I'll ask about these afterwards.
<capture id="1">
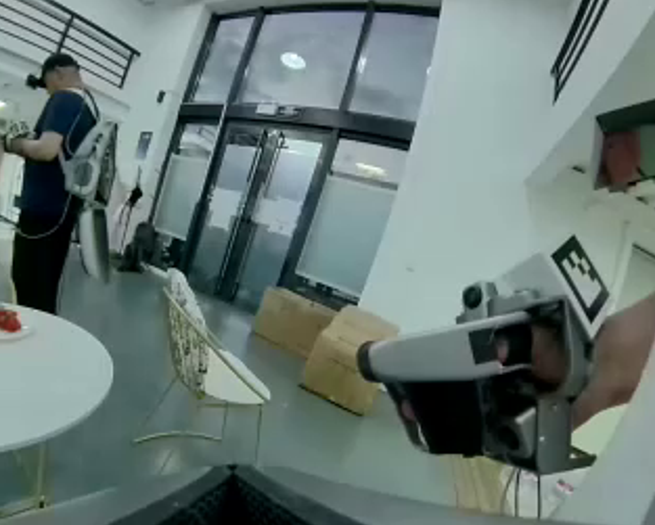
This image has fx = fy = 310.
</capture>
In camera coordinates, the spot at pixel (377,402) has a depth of 2.66 metres.
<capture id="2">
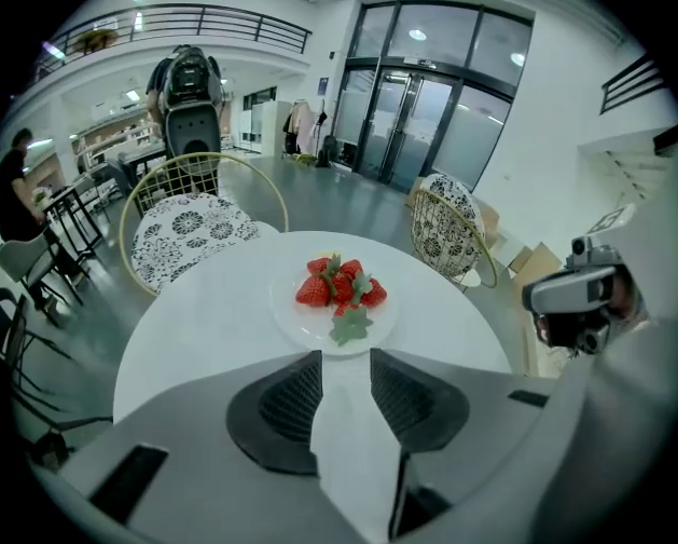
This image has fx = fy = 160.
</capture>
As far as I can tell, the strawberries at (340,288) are 0.18 metres from the camera.
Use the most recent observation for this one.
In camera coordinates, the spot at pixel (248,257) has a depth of 0.22 metres.
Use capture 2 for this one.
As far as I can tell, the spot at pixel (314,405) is 0.09 metres from the camera.
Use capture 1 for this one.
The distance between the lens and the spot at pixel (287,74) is 4.05 metres.
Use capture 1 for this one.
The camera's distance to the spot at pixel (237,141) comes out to 4.15 metres.
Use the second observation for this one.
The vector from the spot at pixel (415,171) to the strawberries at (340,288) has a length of 3.56 metres.
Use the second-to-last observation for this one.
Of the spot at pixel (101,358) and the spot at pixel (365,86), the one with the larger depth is the spot at pixel (365,86).
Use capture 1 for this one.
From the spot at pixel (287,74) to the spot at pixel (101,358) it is 4.49 metres.
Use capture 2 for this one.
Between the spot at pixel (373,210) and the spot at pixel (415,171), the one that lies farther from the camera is the spot at pixel (415,171).
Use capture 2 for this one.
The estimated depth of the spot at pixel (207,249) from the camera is 0.44 metres.
